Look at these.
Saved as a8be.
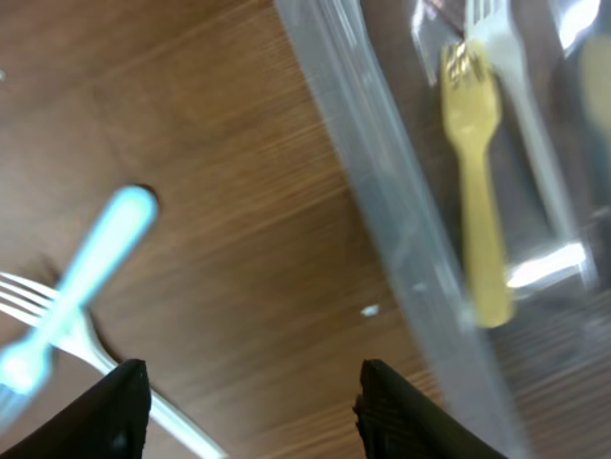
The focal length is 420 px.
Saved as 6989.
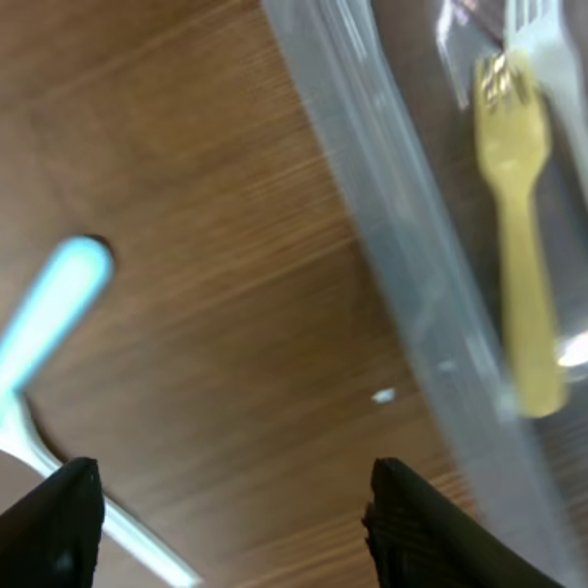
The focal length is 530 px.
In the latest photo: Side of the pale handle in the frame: right.
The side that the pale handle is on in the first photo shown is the right.
